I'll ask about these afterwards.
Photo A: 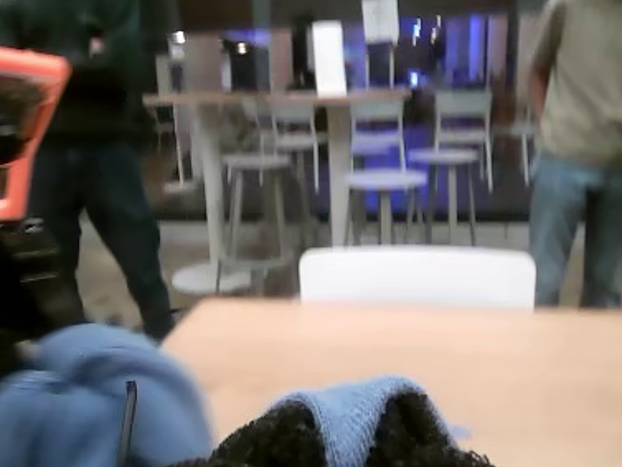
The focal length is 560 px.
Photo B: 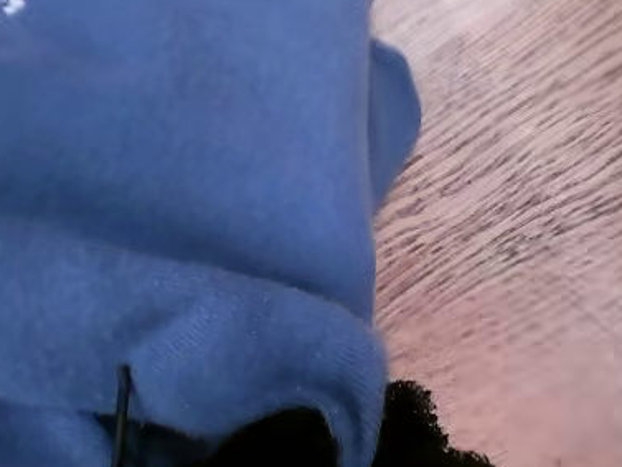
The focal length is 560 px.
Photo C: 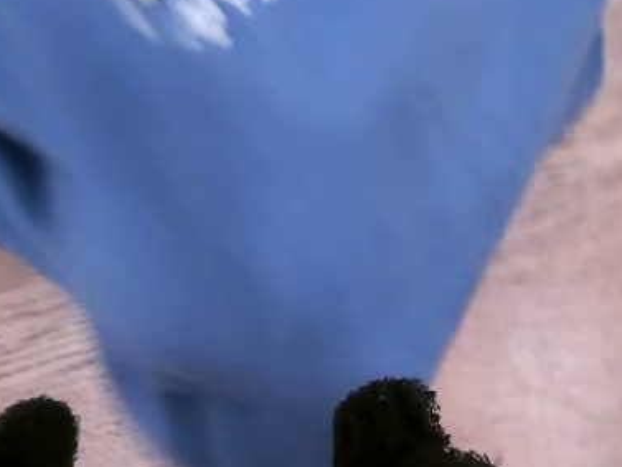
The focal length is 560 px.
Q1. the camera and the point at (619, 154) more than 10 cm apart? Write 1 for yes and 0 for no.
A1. 1

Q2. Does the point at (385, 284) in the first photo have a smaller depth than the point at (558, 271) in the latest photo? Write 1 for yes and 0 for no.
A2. 0

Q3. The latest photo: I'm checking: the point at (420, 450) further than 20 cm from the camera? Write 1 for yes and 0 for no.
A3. 0

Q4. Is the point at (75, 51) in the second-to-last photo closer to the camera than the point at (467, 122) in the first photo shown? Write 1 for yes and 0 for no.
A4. 1

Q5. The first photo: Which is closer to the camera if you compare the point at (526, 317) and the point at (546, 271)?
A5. The point at (526, 317)

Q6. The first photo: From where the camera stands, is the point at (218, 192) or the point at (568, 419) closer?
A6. The point at (568, 419)

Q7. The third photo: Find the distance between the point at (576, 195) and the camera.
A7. About 18 cm

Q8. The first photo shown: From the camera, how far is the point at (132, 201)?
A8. About 188 cm

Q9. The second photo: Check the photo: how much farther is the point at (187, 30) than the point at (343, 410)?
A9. About 4 cm

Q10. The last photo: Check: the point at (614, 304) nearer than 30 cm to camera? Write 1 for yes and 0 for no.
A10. 1

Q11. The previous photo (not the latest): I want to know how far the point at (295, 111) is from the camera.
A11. About 14 cm

